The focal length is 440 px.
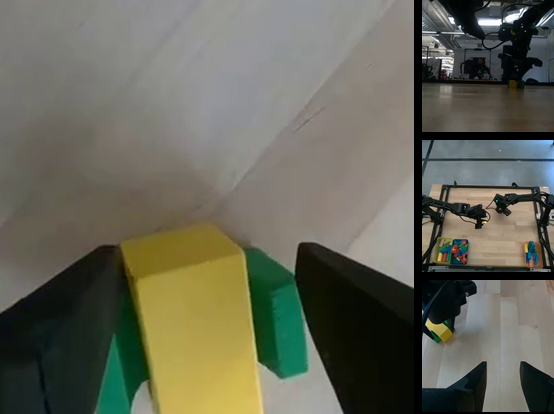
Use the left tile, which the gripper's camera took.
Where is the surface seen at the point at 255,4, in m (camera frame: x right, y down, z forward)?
(0.014, -0.061, 0.131)

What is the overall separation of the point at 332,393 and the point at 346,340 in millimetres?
101

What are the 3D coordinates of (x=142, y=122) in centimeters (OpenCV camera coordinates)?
(-2.0, -2.5, 12.8)

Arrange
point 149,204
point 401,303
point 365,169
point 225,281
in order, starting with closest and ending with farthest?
point 401,303
point 225,281
point 149,204
point 365,169

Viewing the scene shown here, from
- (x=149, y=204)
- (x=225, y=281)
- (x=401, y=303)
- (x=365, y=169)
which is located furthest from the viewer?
(x=365, y=169)

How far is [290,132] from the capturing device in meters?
0.14

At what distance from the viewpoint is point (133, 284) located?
10.8cm

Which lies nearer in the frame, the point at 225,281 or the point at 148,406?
the point at 225,281

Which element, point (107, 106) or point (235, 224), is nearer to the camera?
point (107, 106)

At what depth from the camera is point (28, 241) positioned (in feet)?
0.41

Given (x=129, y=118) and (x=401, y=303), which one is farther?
(x=129, y=118)

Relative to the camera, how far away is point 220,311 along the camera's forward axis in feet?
0.38

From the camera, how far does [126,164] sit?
0.423 feet

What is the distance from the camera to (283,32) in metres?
0.14

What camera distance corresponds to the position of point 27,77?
0.12 meters

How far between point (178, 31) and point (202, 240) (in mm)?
61

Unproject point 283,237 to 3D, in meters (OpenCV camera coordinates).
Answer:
(0.025, 0.010, 0.151)

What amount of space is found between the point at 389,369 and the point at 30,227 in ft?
0.32

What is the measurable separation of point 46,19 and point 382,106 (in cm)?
11.2

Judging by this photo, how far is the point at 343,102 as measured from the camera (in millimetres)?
148

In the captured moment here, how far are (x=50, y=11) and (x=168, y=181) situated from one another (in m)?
0.06

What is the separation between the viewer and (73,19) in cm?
11.6

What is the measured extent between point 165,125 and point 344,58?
0.06 meters
